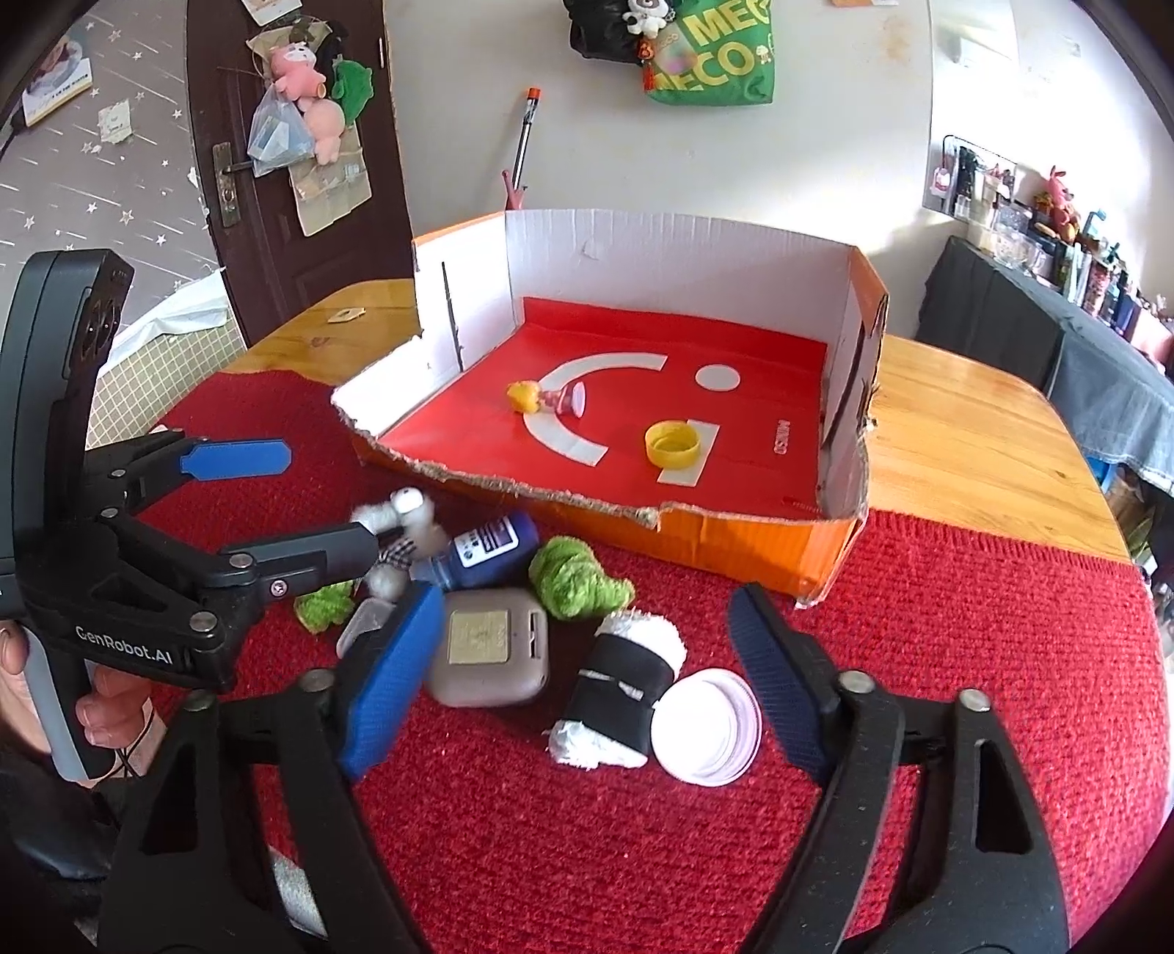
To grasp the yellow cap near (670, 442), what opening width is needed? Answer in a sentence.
A gripper closing on the yellow cap near (670, 442) needs an opening of about 31mm.
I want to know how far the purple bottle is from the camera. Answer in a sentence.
Seen from the camera, the purple bottle lies at a depth of 179mm.
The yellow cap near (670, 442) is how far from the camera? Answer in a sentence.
In camera coordinates, the yellow cap near (670, 442) has a depth of 254mm.
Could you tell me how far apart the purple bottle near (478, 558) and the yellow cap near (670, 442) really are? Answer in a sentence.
Going straight from the purple bottle near (478, 558) to the yellow cap near (670, 442) covers 129mm.
